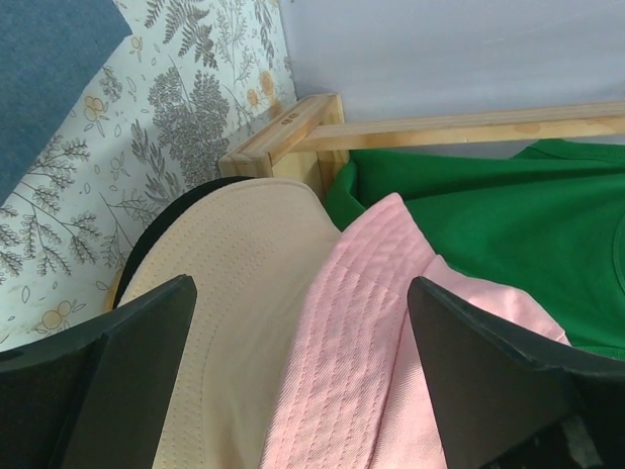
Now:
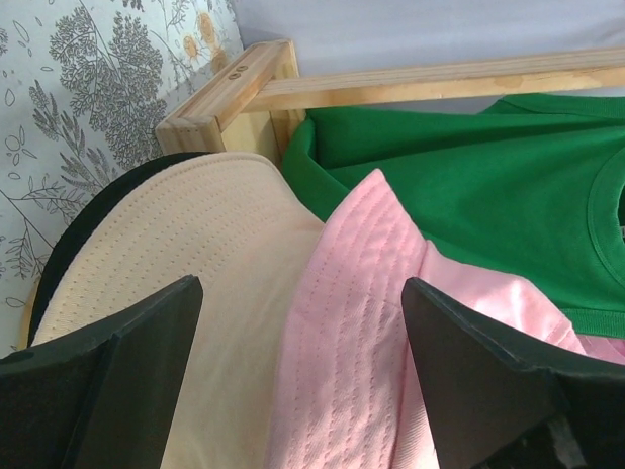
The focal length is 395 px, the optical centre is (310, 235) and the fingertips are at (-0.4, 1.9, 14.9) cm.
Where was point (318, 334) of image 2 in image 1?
[330, 306]
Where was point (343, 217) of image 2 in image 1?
[361, 225]
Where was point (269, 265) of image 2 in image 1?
[301, 263]
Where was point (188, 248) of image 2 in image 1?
[235, 248]
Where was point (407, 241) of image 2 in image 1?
[414, 249]
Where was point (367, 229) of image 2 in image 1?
[381, 236]
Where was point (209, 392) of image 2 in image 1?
[243, 354]
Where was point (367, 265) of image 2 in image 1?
[377, 261]
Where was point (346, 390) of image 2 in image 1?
[349, 347]
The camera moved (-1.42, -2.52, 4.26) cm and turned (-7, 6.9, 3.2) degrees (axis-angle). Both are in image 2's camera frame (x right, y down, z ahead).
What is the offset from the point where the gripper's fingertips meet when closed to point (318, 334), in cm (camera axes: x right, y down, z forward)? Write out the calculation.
In image 1: (330, 306)
Lens distortion: small
Without the rotation = (330, 306) rotated by (7, -6.9, -3.2) degrees = (285, 257)
Shift in y = 257 − 334 = -77 px
Pixels from centre = 257 − 235 = 22 px
Depth = (focal length × move down − pixels from centre × move ahead) ÷ shift = (395 × (-2.52) − 22 × 4.26) ÷ (-77) = (-995.4 − 93.72) ÷ (-77) = -1089.12 ÷ (-77) = 14.1 cm
Right of the camera = (x − centre x) × depth ÷ focal length = (318 − 310) × 14.1 ÷ 395 = 0.3 cm
Down from the camera = (y − centre y) × depth ÷ focal length = (334 − 235) × 14.1 ÷ 395 = 3.5 cm
From the fingertips = (right, down, depth) − fingertips = (0.3, 3.5, 14.1) − (-0.4, 1.9, 14.9) = (0.7, 1.6, -0.8) cm
Between the fingers? yes
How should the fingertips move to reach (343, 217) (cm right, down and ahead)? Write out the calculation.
In image 1: (361, 225)
Lens distortion: small
Without the rotation = (361, 225) rotated by (7, -6.9, -3.2) degrees = (311, 175)
Shift in y = 175 − 217 = -42 px
Pixels from centre = 175 − 235 = -60 px
Depth = (focal length × move down − pixels from centre × move ahead) ÷ shift = (395 × (-2.52) − (-60) × 4.26) ÷ (-42) = (-995.4 − (-255.6)) ÷ (-42) = -739.8 ÷ (-42) = 17.6 cm
Right of the camera = (x − centre x) × depth ÷ focal length = (343 − 310) × 17.6 ÷ 395 = 1.5 cm
Down from the camera = (y − centre y) × depth ÷ focal length = (217 − 235) × 17.6 ÷ 395 = -0.8 cm
From the fingertips = (right, down, depth) − fingertips = (1.5, -0.8, 17.6) − (-0.4, 1.9, 14.9) = (1.9, -2.7, 2.7) cm
Between the fingers? no
